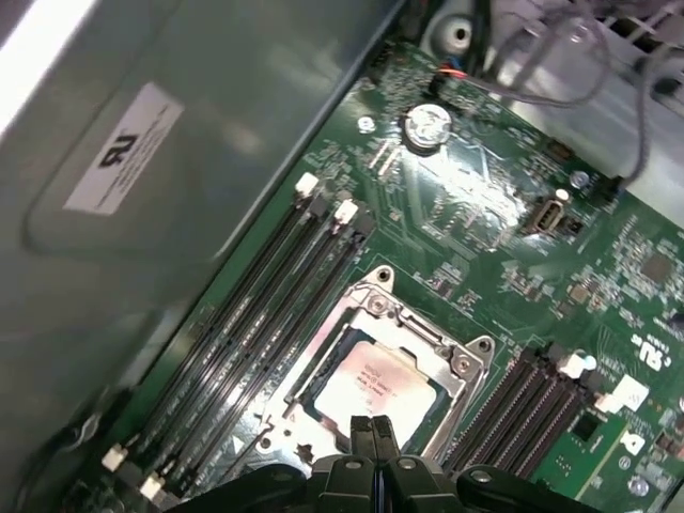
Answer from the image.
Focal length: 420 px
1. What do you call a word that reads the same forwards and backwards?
A word that reads the same both ways is called a palindrome.
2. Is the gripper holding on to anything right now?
No, it doesn't appear to be holding anything
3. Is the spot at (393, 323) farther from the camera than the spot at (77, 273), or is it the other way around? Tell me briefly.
I'd go with the spot at (393, 323).
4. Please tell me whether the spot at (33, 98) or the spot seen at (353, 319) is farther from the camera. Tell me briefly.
The spot seen at (353, 319) lies farther out.
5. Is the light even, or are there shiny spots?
Uneven, with bright glare on shiny surfaces
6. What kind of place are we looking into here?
The inside of a computer case
